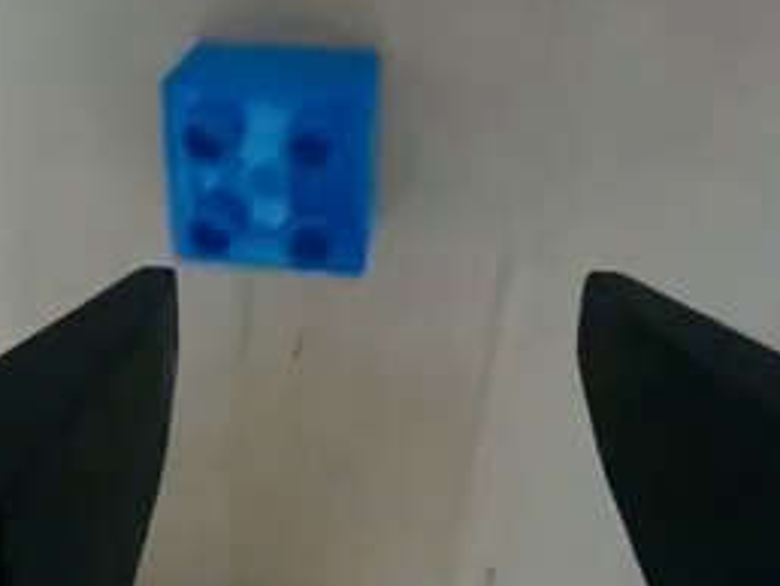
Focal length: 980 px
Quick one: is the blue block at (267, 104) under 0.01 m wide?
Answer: no
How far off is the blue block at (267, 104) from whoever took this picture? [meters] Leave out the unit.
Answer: 0.145
